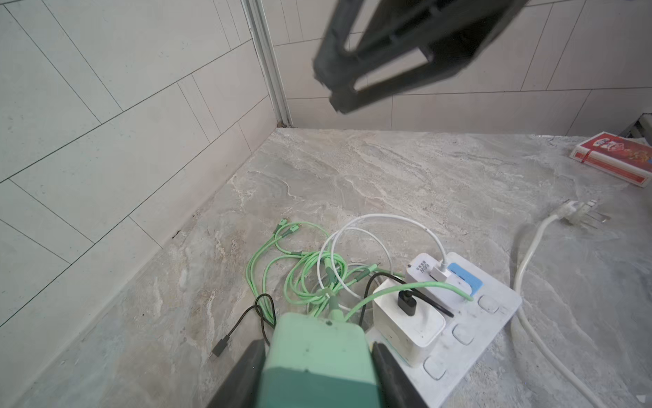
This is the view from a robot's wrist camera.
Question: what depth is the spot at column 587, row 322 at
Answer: 24.3 centimetres

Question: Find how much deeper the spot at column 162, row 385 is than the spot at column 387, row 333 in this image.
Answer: 3.7 centimetres

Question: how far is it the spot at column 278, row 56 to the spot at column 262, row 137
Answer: 19.5 centimetres

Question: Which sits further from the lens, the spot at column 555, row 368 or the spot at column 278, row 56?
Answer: the spot at column 278, row 56

